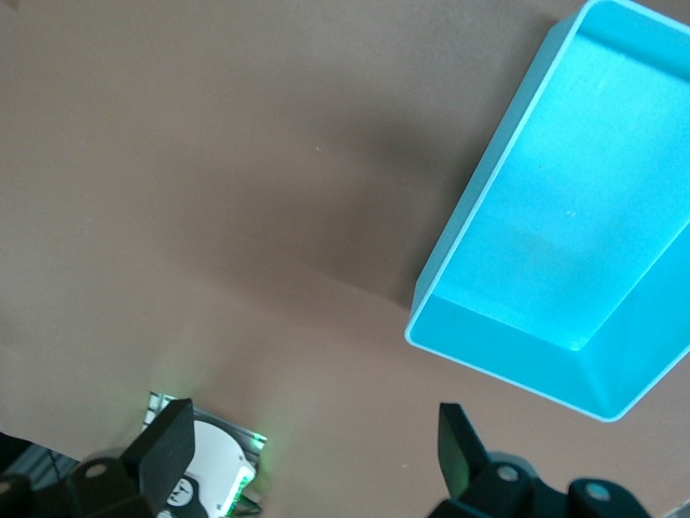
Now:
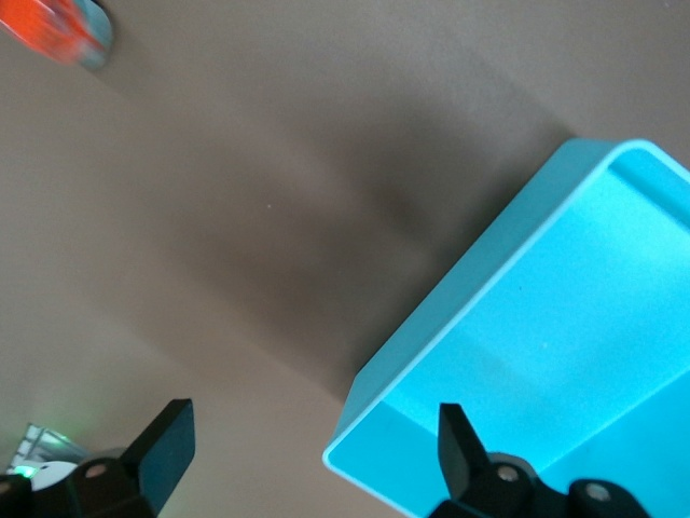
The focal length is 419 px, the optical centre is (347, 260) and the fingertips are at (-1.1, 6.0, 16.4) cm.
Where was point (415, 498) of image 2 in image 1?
[496, 364]
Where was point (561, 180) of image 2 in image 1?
[545, 59]
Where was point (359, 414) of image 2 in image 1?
[423, 298]
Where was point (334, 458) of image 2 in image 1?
[415, 336]
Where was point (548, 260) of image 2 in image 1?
[554, 131]
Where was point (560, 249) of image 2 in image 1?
[563, 121]
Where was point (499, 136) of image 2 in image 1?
[495, 39]
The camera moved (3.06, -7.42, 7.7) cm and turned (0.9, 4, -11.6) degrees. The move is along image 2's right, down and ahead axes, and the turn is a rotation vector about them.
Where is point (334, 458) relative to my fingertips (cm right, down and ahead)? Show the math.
In image 1: (415, 336)
Lens distortion: small
Without the rotation = (415, 336) rotated by (-0.9, -4, 11.6) degrees = (368, 351)
Parallax in y = 351 - 458 = -107 px
Pixels from centre = 351 - 260 = 91 px
Depth = (focal length · move down - pixels from centre · move ahead) / parallax = (419 · (-7.42) - 91 · 7.7) / (-107) = (-3108.98 - 700.7) / (-107) = -3809.68 / (-107) = 35.6 cm
Right of the camera = (x - centre x) · depth / focal length = (334 - 347) · 35.6 / 419 = -1.1 cm
Down from the camera = (y - centre y) · depth / focal length = (458 - 260) · 35.6 / 419 = 16.8 cm
From the fingertips = (right, down, depth) - fingertips = (-1.1, 16.8, 35.6) - (-1.1, 6.0, 16.4) = (0.0, 10.8, 19.2) cm
Between the fingers? no
